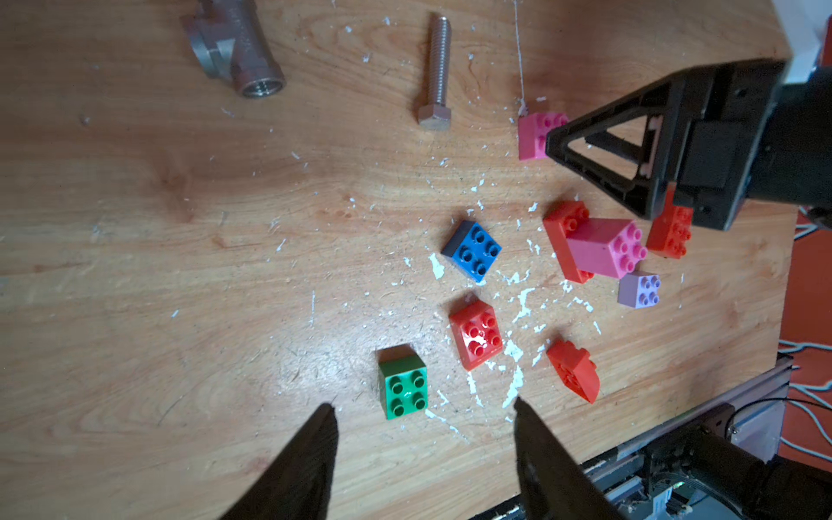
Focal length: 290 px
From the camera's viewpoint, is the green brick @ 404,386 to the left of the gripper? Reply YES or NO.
YES

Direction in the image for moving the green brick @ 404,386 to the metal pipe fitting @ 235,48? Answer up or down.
up

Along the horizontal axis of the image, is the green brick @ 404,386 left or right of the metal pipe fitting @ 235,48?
right

